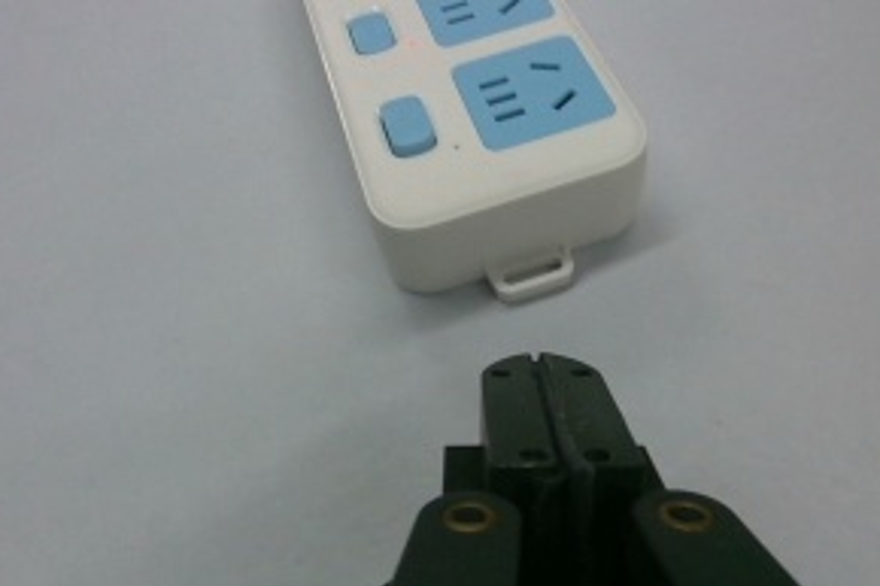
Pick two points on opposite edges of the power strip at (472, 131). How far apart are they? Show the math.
Actual span ≈ 7.0 cm
Endpoints: (356, 168), (619, 86)
Span in pixels = sqrt((619 - 356)^2 + (168 - 86)^2) = 275 px
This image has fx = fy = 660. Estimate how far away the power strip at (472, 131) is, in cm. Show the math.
Depth = focal length * actual span / span in pixels = 660 * 7.0 / 275 = 16.8 cm
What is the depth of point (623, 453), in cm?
8.1
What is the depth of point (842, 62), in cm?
20.9
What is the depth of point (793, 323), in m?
0.17
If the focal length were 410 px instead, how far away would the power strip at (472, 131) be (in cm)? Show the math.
Depth = focal length * actual span / span in pixels = 410 * 7.0 / 275 = 10.4 cm
